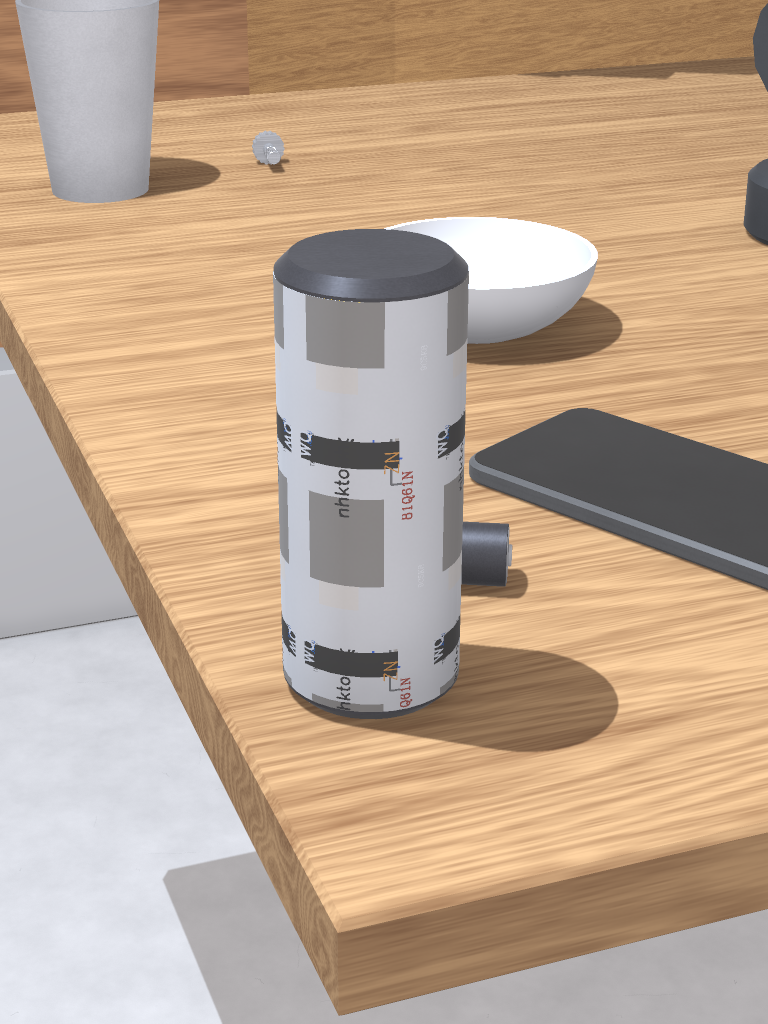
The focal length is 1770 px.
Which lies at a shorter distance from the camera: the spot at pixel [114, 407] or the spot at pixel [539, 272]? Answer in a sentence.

The spot at pixel [114, 407] is closer to the camera.

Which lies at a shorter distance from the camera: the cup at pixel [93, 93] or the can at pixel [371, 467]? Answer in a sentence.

The can is closer to the camera.

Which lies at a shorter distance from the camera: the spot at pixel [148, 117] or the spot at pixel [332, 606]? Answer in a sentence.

The spot at pixel [332, 606] is closer to the camera.

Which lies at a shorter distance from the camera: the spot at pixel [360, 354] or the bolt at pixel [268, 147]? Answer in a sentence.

The spot at pixel [360, 354] is closer to the camera.

